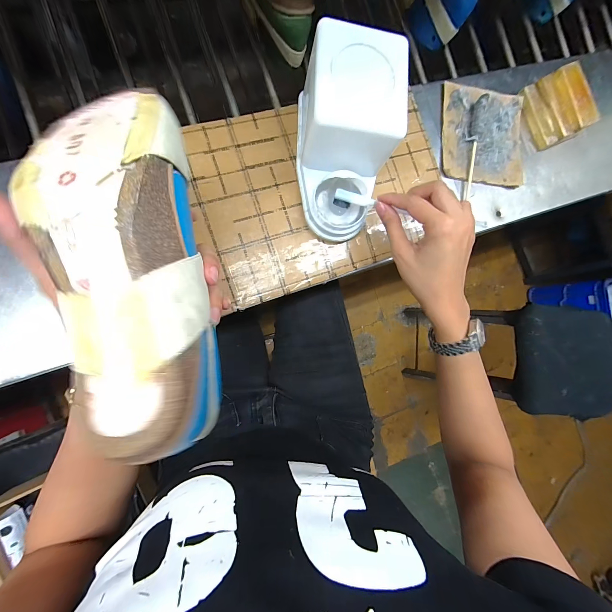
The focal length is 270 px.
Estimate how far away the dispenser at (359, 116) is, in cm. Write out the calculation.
Edges: (355, 23), (343, 242)
True span ~ 25.1 cm
Span in the image = sqrt((355 - 343)**2 + (242 - 23)**2) = 219 px
Distance from the camera = focal length * true span / span in the image = 270 * 25.1 / 219 = 30.9 cm
